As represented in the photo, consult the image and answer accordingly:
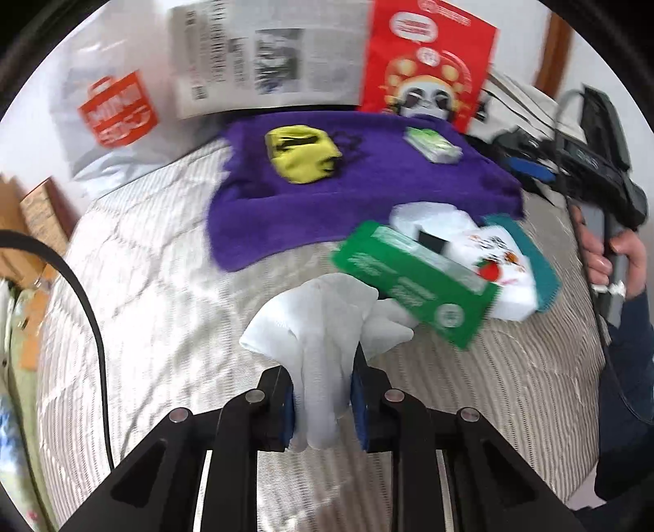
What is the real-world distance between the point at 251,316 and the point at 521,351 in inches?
8.94

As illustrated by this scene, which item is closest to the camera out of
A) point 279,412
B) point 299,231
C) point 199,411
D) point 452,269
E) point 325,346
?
point 279,412

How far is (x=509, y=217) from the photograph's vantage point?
0.791ft

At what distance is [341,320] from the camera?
0.118 m

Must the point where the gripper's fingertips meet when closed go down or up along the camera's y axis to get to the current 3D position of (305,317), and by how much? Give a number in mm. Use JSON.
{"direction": "up", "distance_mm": 20}

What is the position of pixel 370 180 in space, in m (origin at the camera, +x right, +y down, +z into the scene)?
(0.053, -0.115, 0.261)

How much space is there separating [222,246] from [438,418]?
178 mm

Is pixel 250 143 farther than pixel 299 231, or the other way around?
pixel 250 143

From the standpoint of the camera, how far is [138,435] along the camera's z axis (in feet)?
0.370

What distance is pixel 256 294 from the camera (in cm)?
18.2

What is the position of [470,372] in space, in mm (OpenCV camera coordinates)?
(109, 66, 156)

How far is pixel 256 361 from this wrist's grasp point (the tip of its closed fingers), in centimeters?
5.1

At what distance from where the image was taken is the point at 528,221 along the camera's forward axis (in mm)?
277

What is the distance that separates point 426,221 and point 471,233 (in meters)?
0.045

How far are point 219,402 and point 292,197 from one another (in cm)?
15.4

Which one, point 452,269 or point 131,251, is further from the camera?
point 131,251

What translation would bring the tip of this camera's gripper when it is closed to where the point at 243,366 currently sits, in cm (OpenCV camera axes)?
(-5.1, 1.8, 2.1)

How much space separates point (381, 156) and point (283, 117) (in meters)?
0.147

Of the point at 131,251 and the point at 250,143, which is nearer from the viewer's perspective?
the point at 131,251

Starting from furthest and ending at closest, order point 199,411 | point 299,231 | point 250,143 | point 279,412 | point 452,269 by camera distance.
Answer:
point 250,143
point 299,231
point 452,269
point 199,411
point 279,412

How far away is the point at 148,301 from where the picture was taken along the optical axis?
0.559 ft

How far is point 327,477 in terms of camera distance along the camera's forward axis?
0.115 m

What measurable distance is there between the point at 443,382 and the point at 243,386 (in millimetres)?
134

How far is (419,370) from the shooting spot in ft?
0.516

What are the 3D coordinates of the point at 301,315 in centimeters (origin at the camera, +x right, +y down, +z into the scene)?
(-1.0, 1.5, 11.6)

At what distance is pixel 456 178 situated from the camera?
0.959ft

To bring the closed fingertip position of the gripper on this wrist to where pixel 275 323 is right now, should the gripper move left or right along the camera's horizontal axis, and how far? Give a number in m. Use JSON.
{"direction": "left", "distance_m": 0.023}
